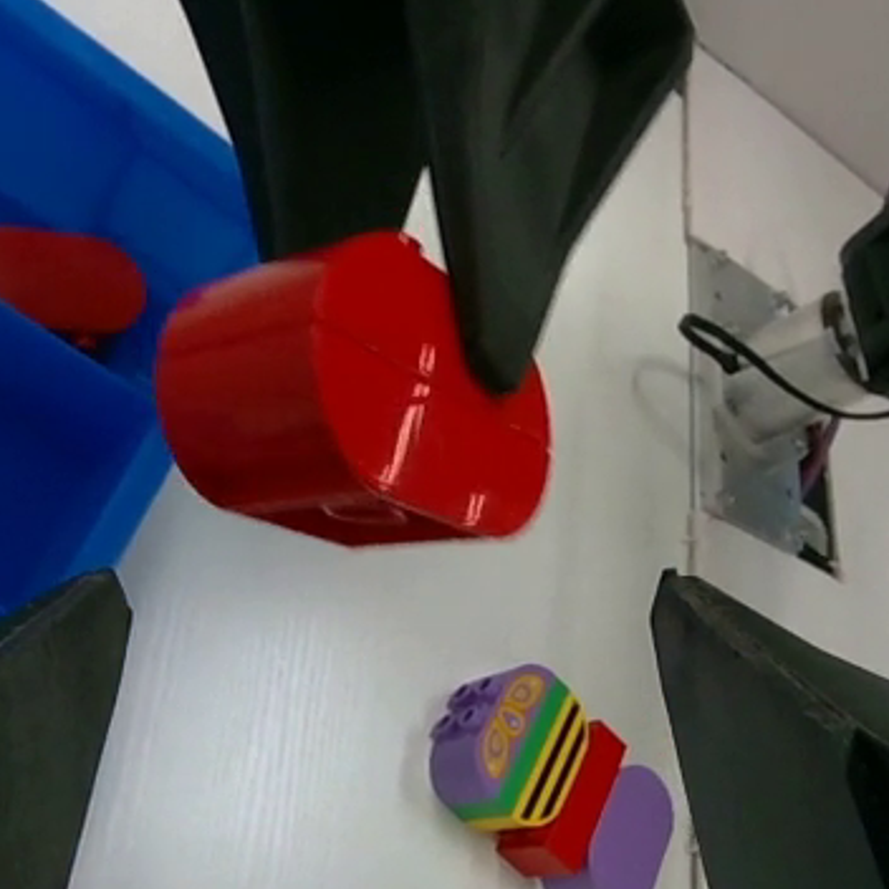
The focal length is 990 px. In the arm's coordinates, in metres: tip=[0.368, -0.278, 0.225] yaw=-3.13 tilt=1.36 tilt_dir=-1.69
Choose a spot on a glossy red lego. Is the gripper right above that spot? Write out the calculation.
Glossy red lego: at (327, 412)
Going straight down, the gripper lands at: (49, 789)
Offset right in the picture ≈ -0.021 m (measured parallel to the ground, though from here the point appears right of the landing spot)
Offset up in the picture ≈ 0.015 m
Picture right, in the arm's axes = (cos(yaw), sin(yaw)) = (cos(-3.13), sin(-3.13)) = (-1.000, -0.012)
Picture up, in the arm's axes = (-sin(yaw), cos(yaw)) = (0.012, -1.000)
Move = offset right × picture right + offset up × picture up = -0.021 × (-1.000, -0.012) + 0.015 × (0.012, -1.000) = (0.021, -0.015) m
Target = tip + move = (0.368, -0.278) + (0.021, -0.015) = (0.389, -0.293) m
Length of the move = √(0.021² + (-0.015)²) = 0.026 m
Lined up (within 0.02 m)? 0.026 ≥ 0.02, so no
